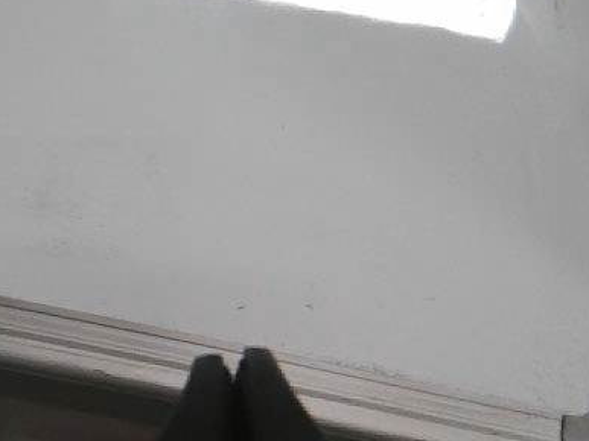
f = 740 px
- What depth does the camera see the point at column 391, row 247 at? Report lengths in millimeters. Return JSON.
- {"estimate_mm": 252}
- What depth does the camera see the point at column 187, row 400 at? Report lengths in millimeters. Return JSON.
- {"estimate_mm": 96}
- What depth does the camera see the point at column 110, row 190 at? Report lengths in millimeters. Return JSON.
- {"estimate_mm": 242}
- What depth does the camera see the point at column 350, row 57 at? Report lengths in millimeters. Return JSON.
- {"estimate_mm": 262}
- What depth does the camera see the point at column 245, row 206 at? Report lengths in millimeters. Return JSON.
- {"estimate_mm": 248}
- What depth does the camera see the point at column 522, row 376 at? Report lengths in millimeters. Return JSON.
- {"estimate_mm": 249}
